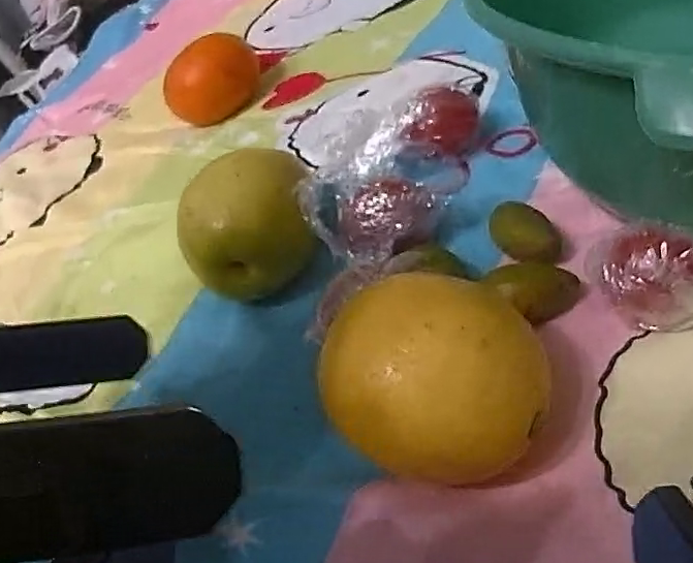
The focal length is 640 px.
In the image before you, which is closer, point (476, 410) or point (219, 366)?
point (476, 410)

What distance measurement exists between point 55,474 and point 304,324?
16.1 centimetres

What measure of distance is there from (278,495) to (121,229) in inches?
8.41

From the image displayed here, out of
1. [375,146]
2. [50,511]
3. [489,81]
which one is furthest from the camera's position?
[489,81]

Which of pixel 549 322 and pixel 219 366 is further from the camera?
pixel 219 366

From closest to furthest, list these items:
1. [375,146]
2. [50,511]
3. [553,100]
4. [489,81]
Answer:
[50,511], [553,100], [375,146], [489,81]

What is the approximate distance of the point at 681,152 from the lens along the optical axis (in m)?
0.141

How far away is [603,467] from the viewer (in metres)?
0.145

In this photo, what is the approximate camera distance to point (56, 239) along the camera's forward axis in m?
0.371

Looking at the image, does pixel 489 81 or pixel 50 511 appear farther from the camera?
pixel 489 81

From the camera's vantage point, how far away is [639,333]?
0.171m

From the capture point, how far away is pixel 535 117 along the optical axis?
7.65 inches

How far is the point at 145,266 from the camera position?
302 mm

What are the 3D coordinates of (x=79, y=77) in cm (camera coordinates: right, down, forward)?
(-27.9, -21.1, 59.7)

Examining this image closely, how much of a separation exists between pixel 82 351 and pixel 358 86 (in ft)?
0.796

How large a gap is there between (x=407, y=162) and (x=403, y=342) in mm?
131

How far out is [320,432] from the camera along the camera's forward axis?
0.619 ft

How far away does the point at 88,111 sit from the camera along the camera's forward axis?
1.696ft

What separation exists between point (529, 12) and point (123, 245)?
23.1cm

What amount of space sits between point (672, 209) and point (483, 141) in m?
0.119

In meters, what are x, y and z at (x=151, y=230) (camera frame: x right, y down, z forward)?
(-0.102, -0.027, 0.321)

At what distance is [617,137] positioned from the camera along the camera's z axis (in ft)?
0.514

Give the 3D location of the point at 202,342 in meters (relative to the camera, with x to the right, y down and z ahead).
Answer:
(-0.056, 0.023, 0.244)
